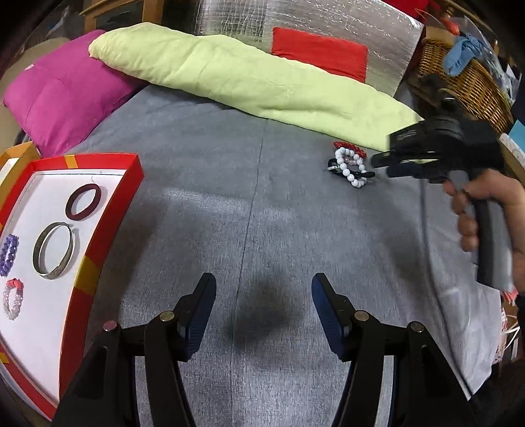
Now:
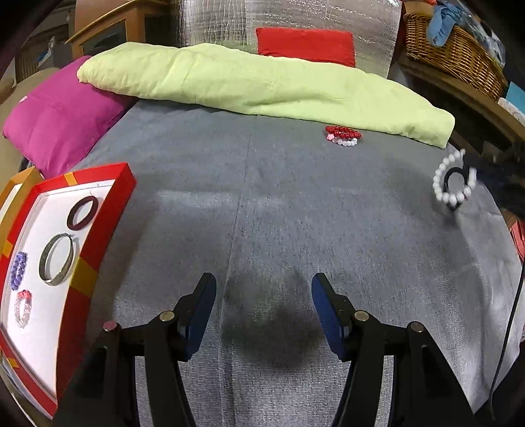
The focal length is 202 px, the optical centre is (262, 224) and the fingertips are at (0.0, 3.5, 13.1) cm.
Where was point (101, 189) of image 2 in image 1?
[104, 178]
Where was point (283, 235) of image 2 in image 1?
[292, 249]
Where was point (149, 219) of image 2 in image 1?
[157, 218]
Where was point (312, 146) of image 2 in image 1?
[321, 160]
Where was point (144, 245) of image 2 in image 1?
[151, 245]
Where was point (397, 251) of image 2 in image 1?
[389, 271]
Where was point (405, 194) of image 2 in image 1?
[402, 219]
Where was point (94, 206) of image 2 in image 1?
[96, 196]
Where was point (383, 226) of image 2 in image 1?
[379, 247]
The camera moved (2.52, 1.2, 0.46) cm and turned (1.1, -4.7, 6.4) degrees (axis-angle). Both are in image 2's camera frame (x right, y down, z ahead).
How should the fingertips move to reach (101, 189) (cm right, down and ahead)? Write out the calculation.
In image 1: (104, 178)
Lens distortion: too large to triangulate
Depth ≈ 18.7 cm
Right of the camera ≈ -19.8 cm
Down from the camera ≈ -4.3 cm
Offset = (right, down, depth) - fingertips = (-19.8, -4.3, 18.7) - (0.0, 3.5, 13.1) = (-19.8, -7.8, 5.6) cm
Between the fingers? no
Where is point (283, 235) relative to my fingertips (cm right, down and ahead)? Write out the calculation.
In image 1: (292, 249)
Lens distortion: small
Corrected for the turn = (292, 249) rotated by (-1.1, 4.7, -6.4) degrees = (312, 249)
Shift in x = 312 - 283 = 29 px
Pixels from centre = 312 - 262 = 50 px
Depth = (focal length * move right - pixels from centre * move ahead) / shift = (202 * 2.52 - 50 * 0.46) / 29 = (509.04 - 23) / 29 = 486.04 / 29 = 16.8 cm
Right of the camera = (x - centre x) * depth / focal length = (283 - 262) * 16.8 / 202 = 1.7 cm
Down from the camera = (y - centre y) * depth / focal length = (235 - 224) * 16.8 / 202 = 0.9 cm
Offset = (right, down, depth) - fingertips = (1.7, 0.9, 16.8) - (0.0, 3.5, 13.1) = (1.7, -2.6, 3.7) cm
Between the fingers? no
